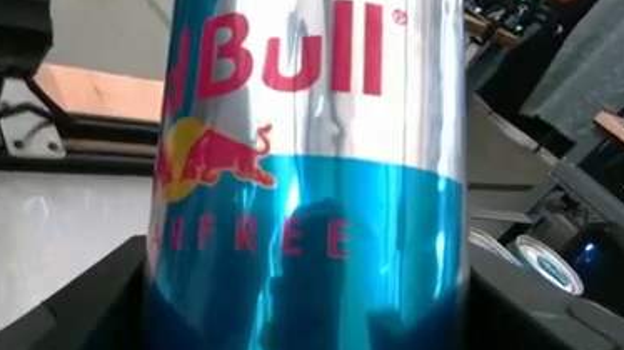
Query: in the picture how much farther away pixel (30, 20) is than pixel (27, 339)
Tell me briefly.
Result: 0.296 m more distance.
Query: Judging by depth only, is pixel (504, 187) nearer to the viewer than pixel (24, 277)? (Y/N)
Result: N
Query: Depth estimate for pixel (439, 99), please. Tell me briefly.
Result: The camera is 0.084 m from pixel (439, 99).
Query: How far is pixel (30, 20) to pixel (546, 192)? Tell me briefly.
Result: It comes to 2.691 m.
